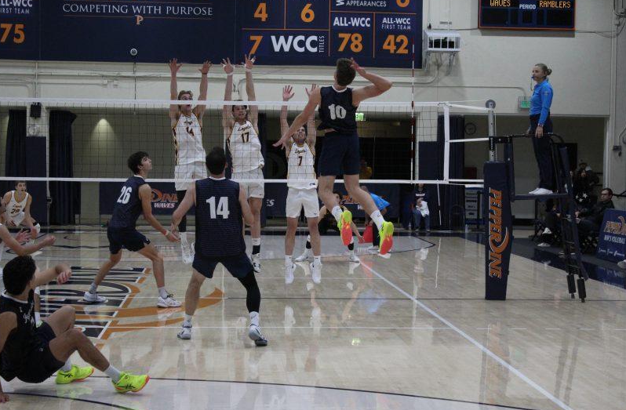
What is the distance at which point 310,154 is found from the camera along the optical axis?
31.8 feet

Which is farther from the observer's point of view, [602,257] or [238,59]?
[238,59]

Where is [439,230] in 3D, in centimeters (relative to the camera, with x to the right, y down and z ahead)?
(314, 62, 1865)

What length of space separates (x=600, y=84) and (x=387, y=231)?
536 inches

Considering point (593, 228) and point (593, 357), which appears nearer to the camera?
point (593, 357)

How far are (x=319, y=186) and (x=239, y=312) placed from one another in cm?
165

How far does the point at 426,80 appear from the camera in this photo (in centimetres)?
1831

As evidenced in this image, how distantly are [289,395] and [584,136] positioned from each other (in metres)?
19.0

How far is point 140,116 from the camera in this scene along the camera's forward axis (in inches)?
780

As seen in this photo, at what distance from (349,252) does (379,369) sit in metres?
7.17

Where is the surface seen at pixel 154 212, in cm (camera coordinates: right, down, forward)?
(-391, 18, 1864)

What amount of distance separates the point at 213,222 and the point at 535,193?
4.31m

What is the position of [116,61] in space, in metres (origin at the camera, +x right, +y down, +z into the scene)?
(-4.45, -3.25, 17.08)

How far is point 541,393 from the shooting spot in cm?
485

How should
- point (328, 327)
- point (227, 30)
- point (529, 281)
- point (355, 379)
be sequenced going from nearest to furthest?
point (355, 379), point (328, 327), point (529, 281), point (227, 30)

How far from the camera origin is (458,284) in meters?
9.78

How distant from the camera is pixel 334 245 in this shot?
14.4 meters

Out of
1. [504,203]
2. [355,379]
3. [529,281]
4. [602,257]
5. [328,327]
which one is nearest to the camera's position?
[355,379]

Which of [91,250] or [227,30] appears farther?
[227,30]

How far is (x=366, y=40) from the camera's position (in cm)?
1732

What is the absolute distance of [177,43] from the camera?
17.0 meters

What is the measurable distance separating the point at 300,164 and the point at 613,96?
1167 cm

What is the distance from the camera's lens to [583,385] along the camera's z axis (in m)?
5.08
